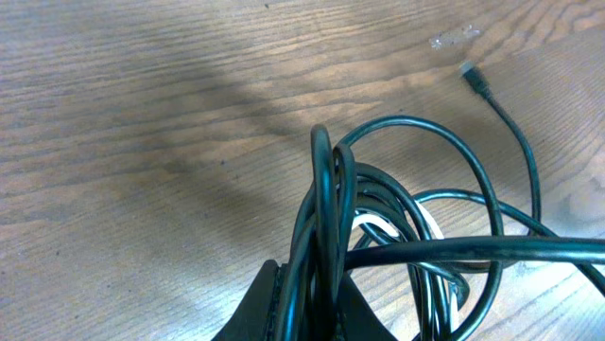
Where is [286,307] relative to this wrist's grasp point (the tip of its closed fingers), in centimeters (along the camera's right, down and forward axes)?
(-0.3, -0.5, -3.0)

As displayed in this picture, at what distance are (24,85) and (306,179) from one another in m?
0.219

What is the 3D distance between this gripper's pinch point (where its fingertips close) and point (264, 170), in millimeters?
168

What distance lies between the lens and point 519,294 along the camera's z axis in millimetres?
308

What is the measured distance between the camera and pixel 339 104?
293 mm

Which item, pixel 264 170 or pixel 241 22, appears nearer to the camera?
pixel 264 170

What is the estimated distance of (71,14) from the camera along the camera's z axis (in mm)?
238

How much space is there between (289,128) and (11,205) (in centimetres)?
20.3

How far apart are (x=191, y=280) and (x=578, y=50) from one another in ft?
1.887

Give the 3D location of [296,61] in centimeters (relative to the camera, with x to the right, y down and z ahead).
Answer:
(-0.8, -10.3, 29.0)

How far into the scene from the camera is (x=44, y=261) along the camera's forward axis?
0.199 meters

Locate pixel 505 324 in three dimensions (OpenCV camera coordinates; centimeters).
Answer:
(19.5, 14.9, 29.5)

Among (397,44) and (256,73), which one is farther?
(397,44)

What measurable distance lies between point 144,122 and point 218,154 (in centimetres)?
6.1

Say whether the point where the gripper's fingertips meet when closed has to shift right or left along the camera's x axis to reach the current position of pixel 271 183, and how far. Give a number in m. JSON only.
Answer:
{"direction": "left", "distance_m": 0.026}

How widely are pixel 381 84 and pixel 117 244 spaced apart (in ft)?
0.889

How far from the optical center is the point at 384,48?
326 mm

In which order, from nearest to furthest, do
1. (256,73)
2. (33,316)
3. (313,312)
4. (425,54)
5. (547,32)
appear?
(313,312)
(33,316)
(256,73)
(425,54)
(547,32)

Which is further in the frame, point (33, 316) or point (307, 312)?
point (33, 316)

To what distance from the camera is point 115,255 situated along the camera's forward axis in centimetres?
21.1

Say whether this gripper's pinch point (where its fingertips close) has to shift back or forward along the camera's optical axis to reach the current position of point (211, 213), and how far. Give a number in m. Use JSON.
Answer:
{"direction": "forward", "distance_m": 0.141}

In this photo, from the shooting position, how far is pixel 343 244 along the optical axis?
7.8cm

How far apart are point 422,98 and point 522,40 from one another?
20.3 centimetres

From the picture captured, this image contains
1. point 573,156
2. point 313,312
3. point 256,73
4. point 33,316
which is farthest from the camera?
point 573,156

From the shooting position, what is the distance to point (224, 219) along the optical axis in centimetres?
23.8

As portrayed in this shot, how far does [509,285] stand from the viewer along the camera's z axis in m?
0.307

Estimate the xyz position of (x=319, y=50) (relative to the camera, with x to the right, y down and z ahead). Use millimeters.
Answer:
(15, -117, 300)
